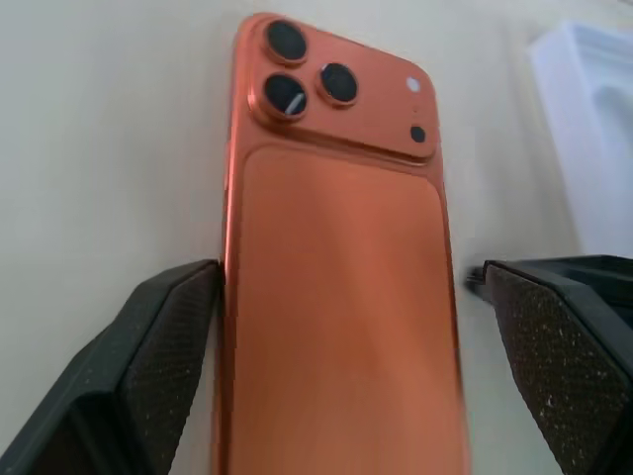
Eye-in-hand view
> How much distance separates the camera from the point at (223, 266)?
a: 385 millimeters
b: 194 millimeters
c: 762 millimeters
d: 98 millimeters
d: 98 millimeters
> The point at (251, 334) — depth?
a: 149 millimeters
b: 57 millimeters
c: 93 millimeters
c: 93 millimeters
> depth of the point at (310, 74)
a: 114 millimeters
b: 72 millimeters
a: 114 millimeters
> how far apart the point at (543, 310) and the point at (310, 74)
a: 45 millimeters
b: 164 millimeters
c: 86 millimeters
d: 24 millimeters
c: 86 millimeters
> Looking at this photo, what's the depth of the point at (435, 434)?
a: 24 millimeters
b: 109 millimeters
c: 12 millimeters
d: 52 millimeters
b: 109 millimeters
